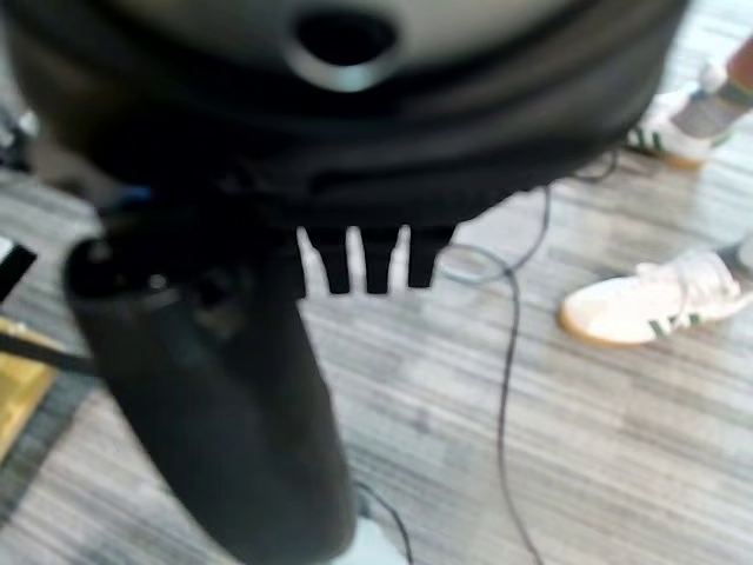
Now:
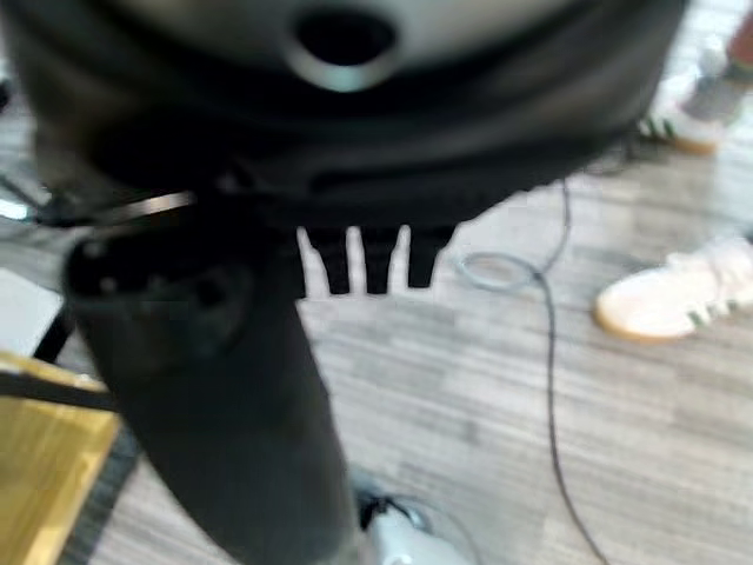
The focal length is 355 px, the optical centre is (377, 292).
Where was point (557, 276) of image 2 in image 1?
[527, 274]
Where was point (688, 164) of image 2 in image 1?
[672, 178]
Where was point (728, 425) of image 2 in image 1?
[674, 437]
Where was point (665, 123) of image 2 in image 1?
[654, 135]
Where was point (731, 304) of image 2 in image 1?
[693, 317]
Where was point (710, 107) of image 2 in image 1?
[701, 124]
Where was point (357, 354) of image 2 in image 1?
[317, 331]
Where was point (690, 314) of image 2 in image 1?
[651, 324]
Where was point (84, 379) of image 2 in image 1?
[21, 328]
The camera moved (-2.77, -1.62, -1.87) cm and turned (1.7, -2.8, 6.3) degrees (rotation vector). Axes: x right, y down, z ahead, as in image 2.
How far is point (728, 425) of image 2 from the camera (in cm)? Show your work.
Same point in image 1: (674, 437)
Lens distortion: small
Without the rotation = (674, 437) rotated by (-1.7, 2.8, -6.3) degrees = (724, 420)
Shift in y = 420 - 425 = -5 px, too small to triangulate
Depth by eye ≈ 50.0 cm
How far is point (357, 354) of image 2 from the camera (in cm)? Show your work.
Same point in image 1: (317, 331)
Lens distortion: small
Without the rotation = (317, 331) rotated by (-1.7, 2.8, -6.3) degrees = (340, 347)
Shift in x = 340 - 357 = -17 px
Pixels from centre = 340 - 377 = -37 px
Depth = (focal length × move right - pixels from centre × move ahead) / shift = (355 × (-2.77) - (-37) × (-1.87)) / (-17) = (-983.35 - 69.19) / (-17) = -1052.54 / (-17) = 61.9 cm
